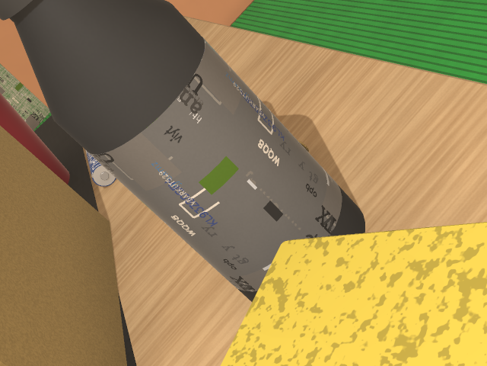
(1) Tell which is farther away: the surface at (103, 334) or the surface at (254, 248).
Solution: surface at (103, 334)
(2) Camera-wise, the surface at (97, 318) or the surface at (59, 94), which is closer?
Solution: surface at (59, 94)
(3) Where along the depth axis is the surface at (36, 107), counting from the camera? (in inches) A rough figure will do.
Solution: 130
(4) Need the farther of the surface at (200, 214) and the surface at (237, 313) from the camera.
Solution: surface at (237, 313)
